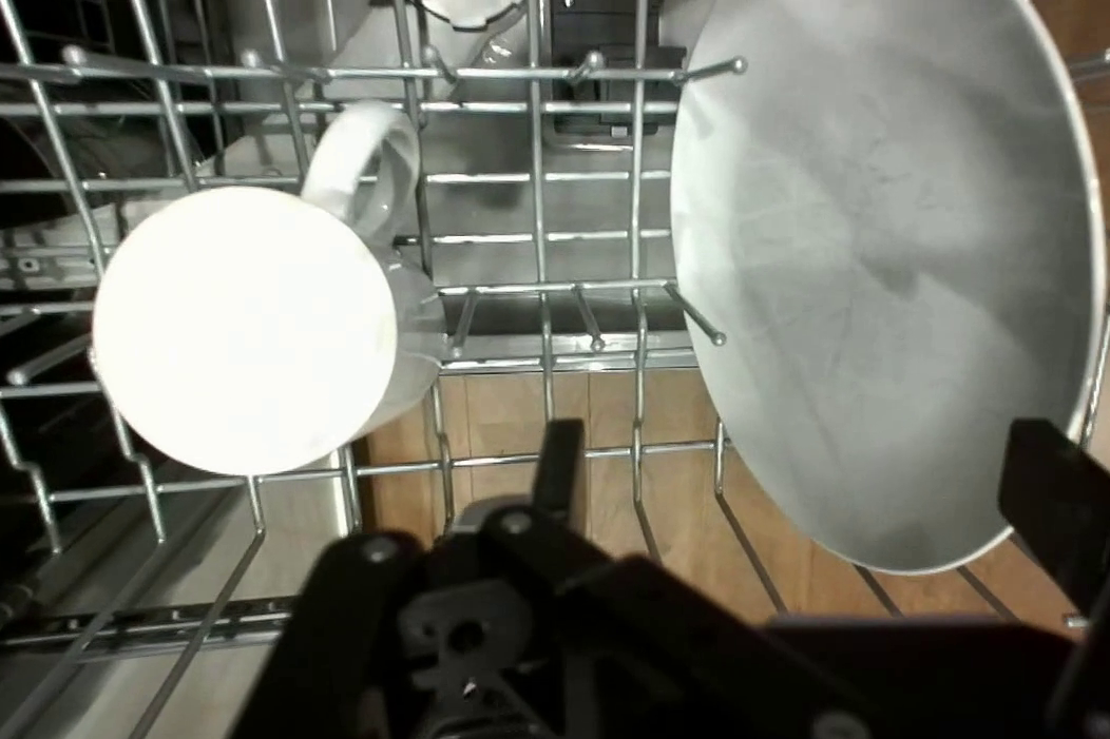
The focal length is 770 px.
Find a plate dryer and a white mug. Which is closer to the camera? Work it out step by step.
Plate dryer: pixel (639, 235), depth: about 33.6 cm
White mug: pixel (245, 331), depth: about 22.2 cm
Compare the depths: 22.2 < 33.6
Closer to the camera: white mug
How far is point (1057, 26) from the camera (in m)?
0.94
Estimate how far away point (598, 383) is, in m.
0.97
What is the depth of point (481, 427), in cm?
98.5
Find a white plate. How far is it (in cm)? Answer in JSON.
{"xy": [883, 258], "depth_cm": 23.0}
